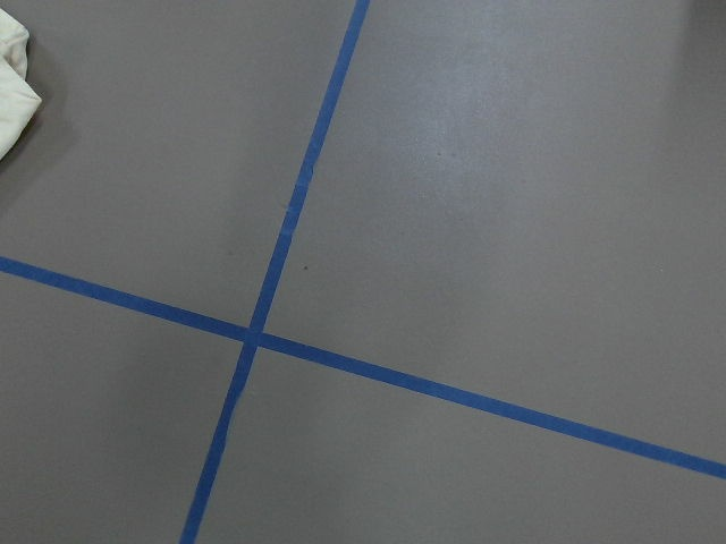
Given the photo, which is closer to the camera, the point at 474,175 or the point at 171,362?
the point at 171,362

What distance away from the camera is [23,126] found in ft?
1.185

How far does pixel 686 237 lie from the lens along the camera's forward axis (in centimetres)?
38.9

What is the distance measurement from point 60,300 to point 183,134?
14.5cm

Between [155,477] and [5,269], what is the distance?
178 millimetres

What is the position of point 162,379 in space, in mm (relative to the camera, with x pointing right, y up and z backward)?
(-138, -74, -358)

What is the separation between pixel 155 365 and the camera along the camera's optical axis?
1.178 feet

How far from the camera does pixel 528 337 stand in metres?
0.374

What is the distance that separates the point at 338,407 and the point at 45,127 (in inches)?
11.43

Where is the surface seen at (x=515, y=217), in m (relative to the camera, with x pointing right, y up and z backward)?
(0.111, 0.039, -0.385)

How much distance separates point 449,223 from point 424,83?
0.109 m

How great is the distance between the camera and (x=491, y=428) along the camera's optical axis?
1.195ft

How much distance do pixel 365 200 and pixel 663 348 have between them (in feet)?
0.786

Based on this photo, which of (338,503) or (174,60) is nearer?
(338,503)

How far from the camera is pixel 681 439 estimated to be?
36.9 centimetres

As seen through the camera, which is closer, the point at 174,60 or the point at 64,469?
the point at 64,469

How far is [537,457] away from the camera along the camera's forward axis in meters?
0.363

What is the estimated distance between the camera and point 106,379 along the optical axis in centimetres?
35.6

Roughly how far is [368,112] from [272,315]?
0.165 m

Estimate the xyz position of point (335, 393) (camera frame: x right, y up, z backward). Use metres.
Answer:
(-0.020, -0.085, -0.362)

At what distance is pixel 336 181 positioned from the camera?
382 millimetres
